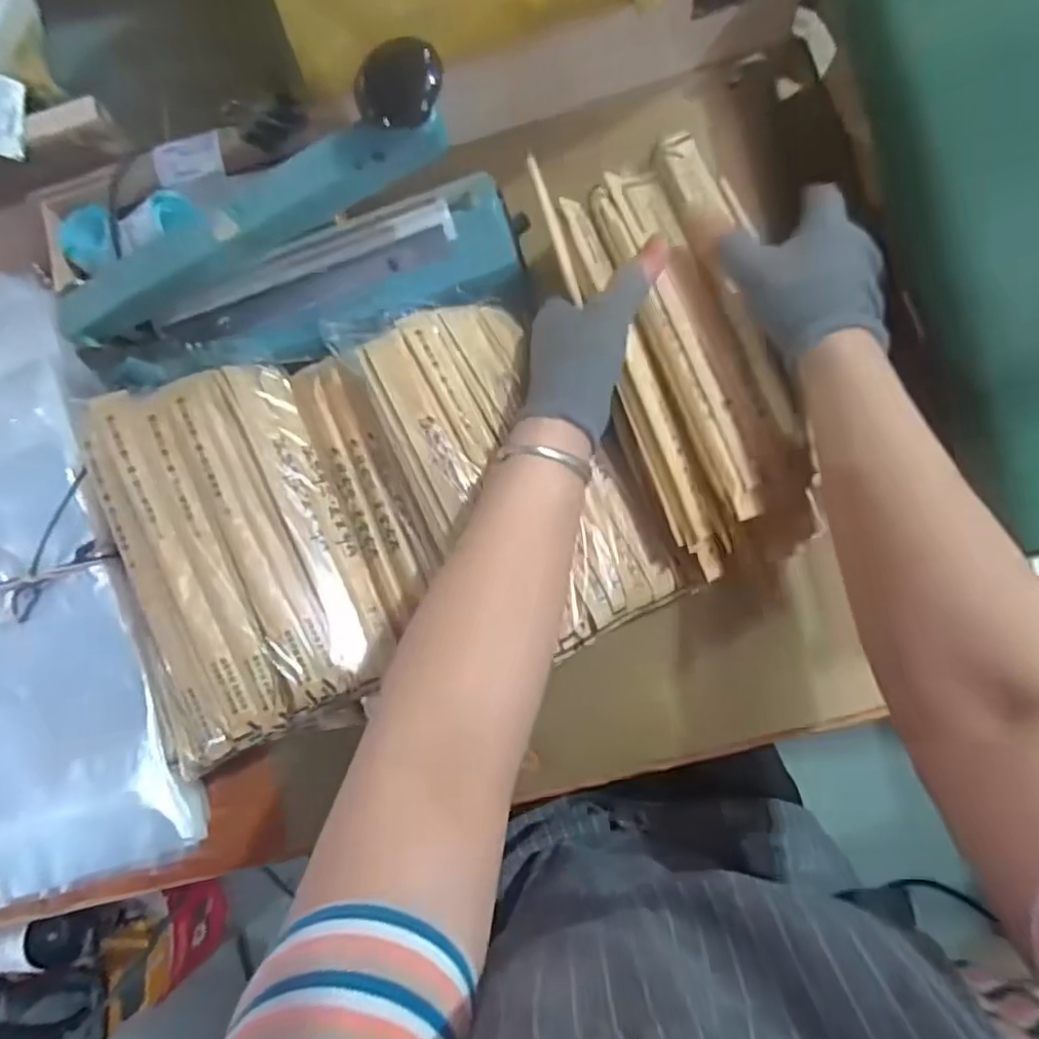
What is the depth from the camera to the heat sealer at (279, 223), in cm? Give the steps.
Edge pixels: (87, 364), (494, 179)
Real size parallel to the image plane ≈ 27.4 cm
Size in pixels = √((494 − 87)² + (364 − 179)²) = 447 px
Focal length ≈ 640 px
Distance = focal length × real size ÷ size in pixels = 640 × 27.4 ÷ 447 = 39.2 cm
